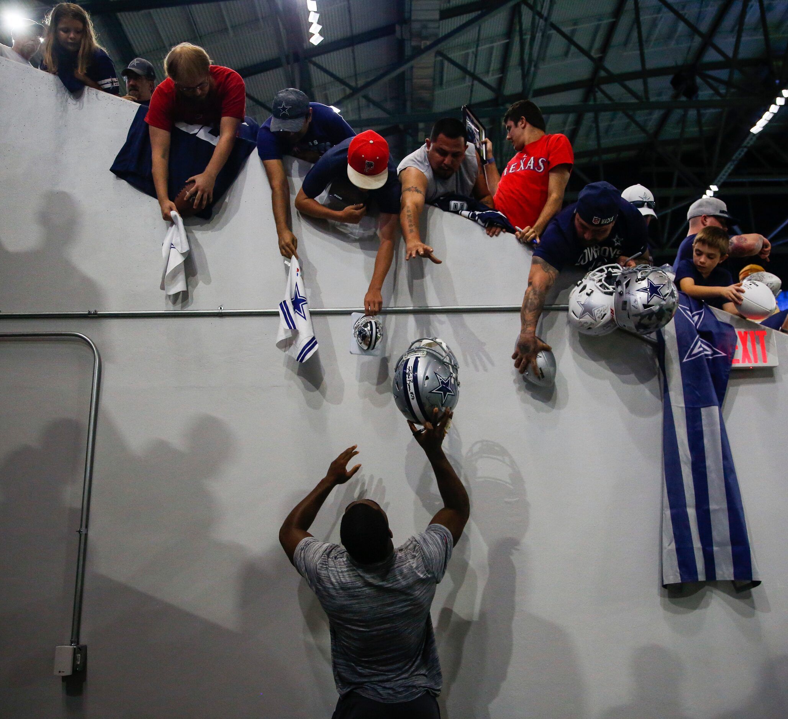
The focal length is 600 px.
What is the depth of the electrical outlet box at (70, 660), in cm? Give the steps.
Edges: (54, 660), (86, 660)
Physical size: about 15.1 cm
Size in the image = 86 - 54 = 32 px
Distance = focal length * physical size / size in the image = 600 * 15.1 / 32 = 283.1 cm
